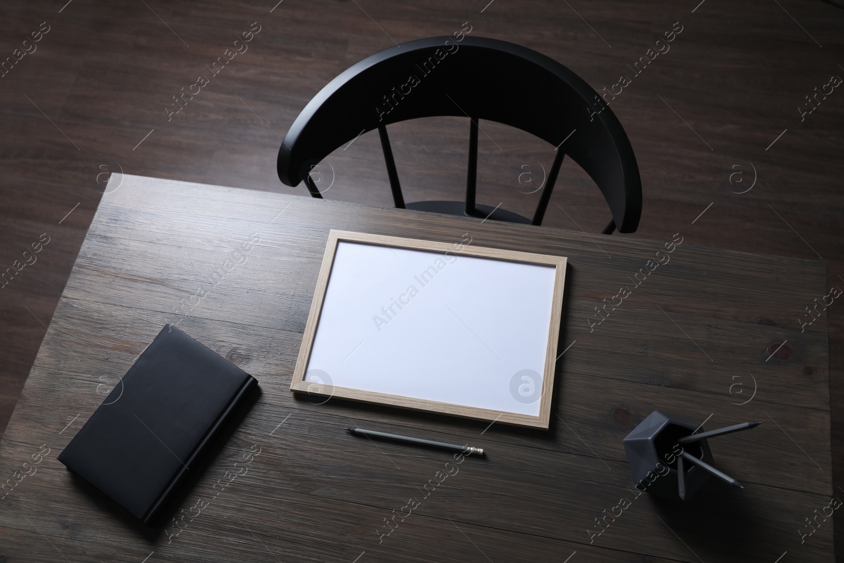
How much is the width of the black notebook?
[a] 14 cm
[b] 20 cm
a
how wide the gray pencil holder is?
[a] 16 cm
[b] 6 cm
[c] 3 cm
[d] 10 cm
d
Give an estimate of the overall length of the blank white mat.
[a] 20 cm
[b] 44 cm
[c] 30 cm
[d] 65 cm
c
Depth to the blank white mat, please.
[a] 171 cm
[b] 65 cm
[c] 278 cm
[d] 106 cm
d
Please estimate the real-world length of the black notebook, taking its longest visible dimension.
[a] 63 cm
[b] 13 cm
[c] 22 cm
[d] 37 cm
c
